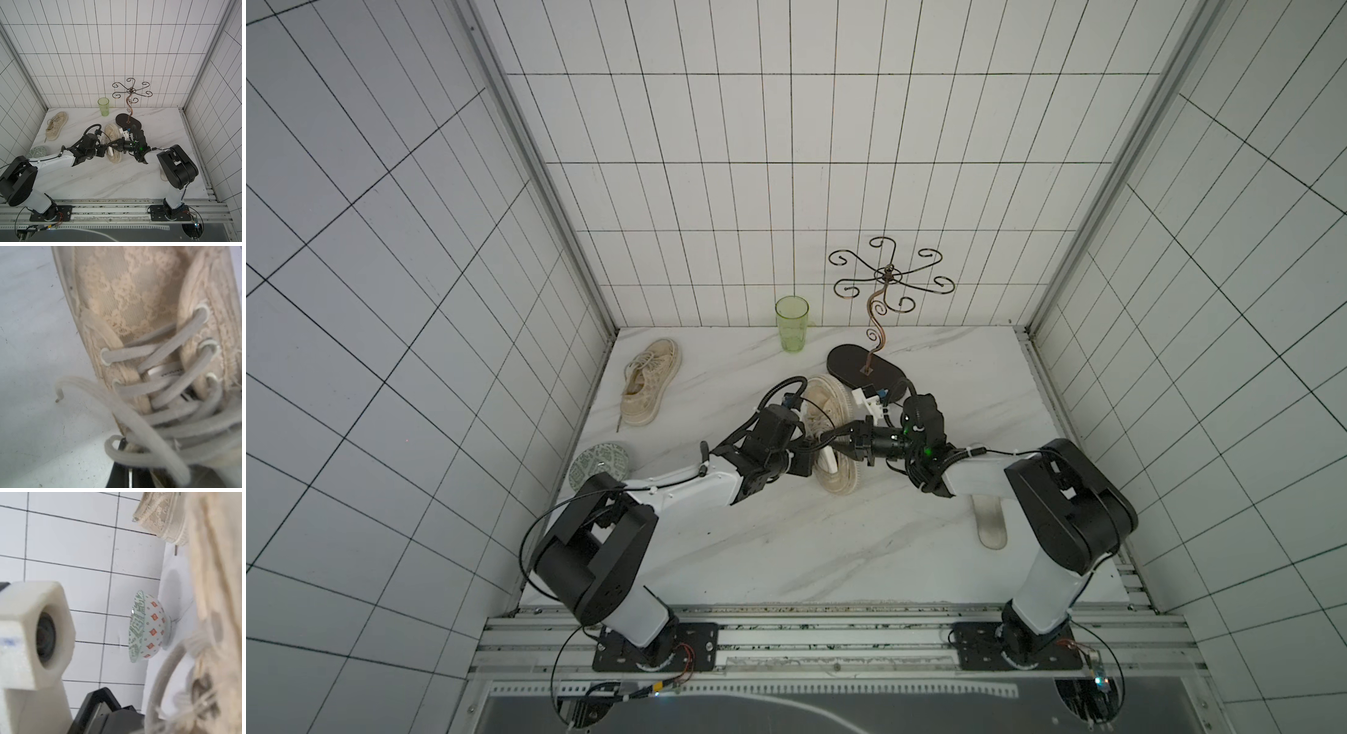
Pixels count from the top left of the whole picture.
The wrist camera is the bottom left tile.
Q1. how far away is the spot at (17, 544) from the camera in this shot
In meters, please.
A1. 0.622 meters

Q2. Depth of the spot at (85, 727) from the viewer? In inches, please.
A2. 6.2 inches

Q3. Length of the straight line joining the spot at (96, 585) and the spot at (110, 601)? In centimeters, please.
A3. 4.2 centimeters

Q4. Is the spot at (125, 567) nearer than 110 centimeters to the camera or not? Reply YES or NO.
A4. YES

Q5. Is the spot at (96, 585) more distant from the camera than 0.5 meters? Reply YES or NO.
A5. YES

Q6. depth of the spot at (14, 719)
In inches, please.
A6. 4.5 inches

